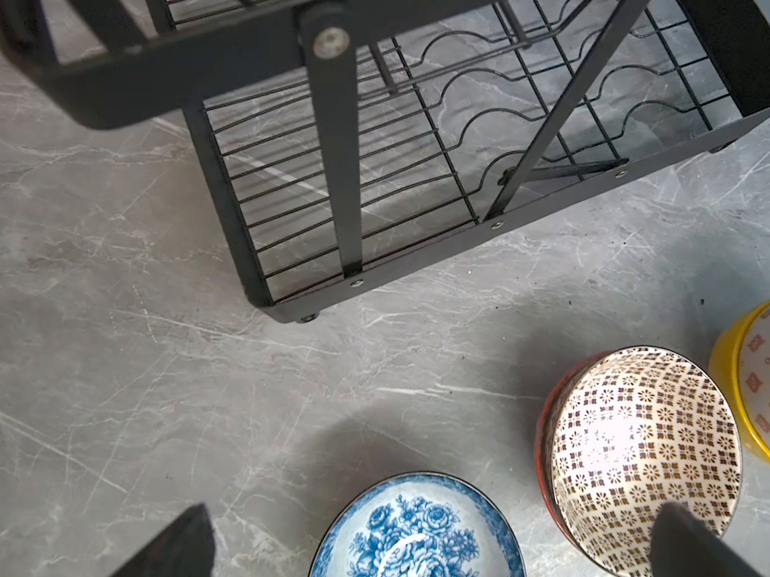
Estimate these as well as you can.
[request] After mirroring the image left-to-right, is the white dotted bowl at pixel 644,457 on the left or right side?
[reply] left
[request] To retreat from the yellow bowl at pixel 734,380, should a gripper at the image's centre head left or right in the picture?
[reply] left
